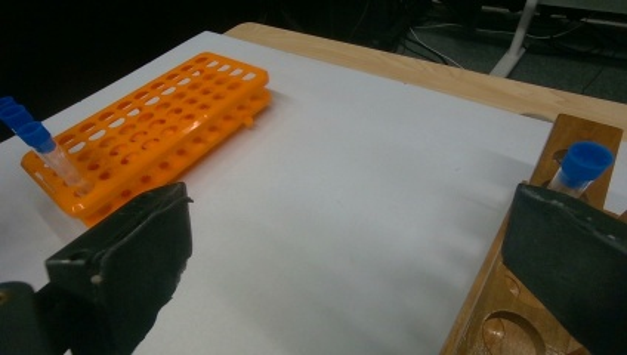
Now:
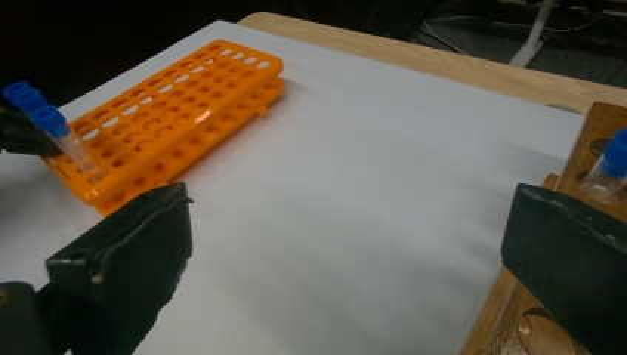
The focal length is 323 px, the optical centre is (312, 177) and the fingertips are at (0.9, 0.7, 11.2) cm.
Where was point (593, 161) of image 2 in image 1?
[554, 172]
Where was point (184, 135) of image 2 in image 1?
[171, 146]
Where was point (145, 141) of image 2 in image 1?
[132, 153]
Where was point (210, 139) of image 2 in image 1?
[197, 151]
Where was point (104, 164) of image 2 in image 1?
[90, 177]
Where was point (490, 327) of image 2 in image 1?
[460, 330]
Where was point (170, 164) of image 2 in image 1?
[157, 176]
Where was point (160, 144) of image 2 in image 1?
[147, 156]
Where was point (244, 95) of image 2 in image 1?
[231, 106]
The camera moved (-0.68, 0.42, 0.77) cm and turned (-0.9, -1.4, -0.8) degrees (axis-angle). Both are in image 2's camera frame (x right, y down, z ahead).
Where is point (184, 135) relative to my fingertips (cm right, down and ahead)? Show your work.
In image 1: (171, 146)
Lens distortion: small
With the camera's turn undone = (171, 146) rotated by (0.9, 1.4, 0.8) degrees = (181, 139)
Shift in y = 139 - 135 = 4 px, too small to triangulate
Estimated depth ≈ 30.5 cm
Right of the camera = (x - centre x) * depth / focal length = (184 - 312) * 30.5 / 323 = -12.1 cm
Down from the camera = (y - centre y) * depth / focal length = (135 - 177) * 30.5 / 323 = -4.0 cm
From the fingertips = (right, down, depth) - fingertips = (-12.1, -4.0, 30.5) - (0.9, 0.7, 11.2) = (-13.0, -4.7, 19.3) cm
Would closing now pinch that exact spot? no
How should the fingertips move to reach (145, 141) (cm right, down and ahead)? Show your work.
In image 1: (132, 153)
Lens distortion: small
With the camera's turn undone = (132, 153) rotated by (0.9, 1.4, 0.8) degrees = (142, 146)
Shift in y = 146 - 141 = 5 px, too small to triangulate
Estimated depth ≈ 30.0 cm
Right of the camera ≈ -15.7 cm
Down from the camera ≈ -3.4 cm
From the fingertips = (right, down, depth) - fingertips = (-15.7, -3.4, 30.0) - (0.9, 0.7, 11.2) = (-16.6, -4.1, 18.8) cm
Would closing now pinch that exact spot? no
